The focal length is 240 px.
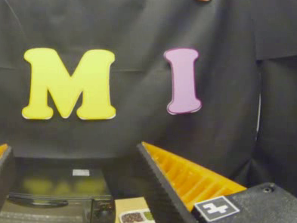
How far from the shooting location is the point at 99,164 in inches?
35.29

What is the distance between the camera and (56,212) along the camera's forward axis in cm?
64.9

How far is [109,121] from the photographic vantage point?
89.9cm

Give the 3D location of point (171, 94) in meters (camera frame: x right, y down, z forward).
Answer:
(0.093, -0.075, 0.969)

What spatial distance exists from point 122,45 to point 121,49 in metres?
0.018

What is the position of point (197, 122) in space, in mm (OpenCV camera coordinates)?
(211, 63, 1028)

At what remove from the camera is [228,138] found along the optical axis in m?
1.102

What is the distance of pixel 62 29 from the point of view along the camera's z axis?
80.9 centimetres

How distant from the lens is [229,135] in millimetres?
1101

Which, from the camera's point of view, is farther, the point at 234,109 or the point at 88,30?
the point at 234,109

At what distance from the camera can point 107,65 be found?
888 millimetres

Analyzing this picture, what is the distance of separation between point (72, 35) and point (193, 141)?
704mm

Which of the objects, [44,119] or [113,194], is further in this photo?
[113,194]

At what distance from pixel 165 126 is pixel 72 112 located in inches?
14.31

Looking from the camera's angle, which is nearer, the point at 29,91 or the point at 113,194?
the point at 29,91

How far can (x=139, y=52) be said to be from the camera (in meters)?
0.925

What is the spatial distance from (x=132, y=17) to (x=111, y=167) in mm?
681
